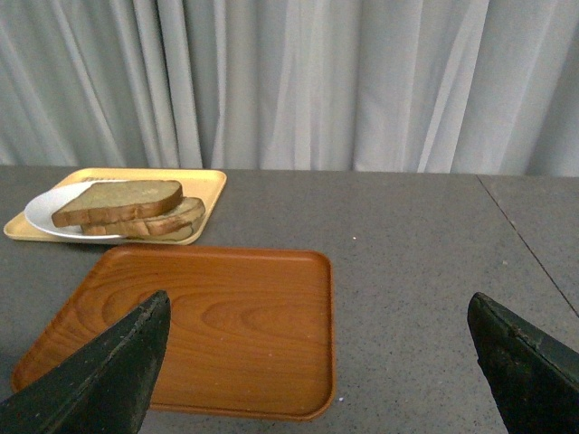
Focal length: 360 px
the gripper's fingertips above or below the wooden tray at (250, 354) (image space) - Above
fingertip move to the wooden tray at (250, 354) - Left: 4.8 cm, down: 22.8 cm, forward: 17.0 cm
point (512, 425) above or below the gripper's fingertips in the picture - Below
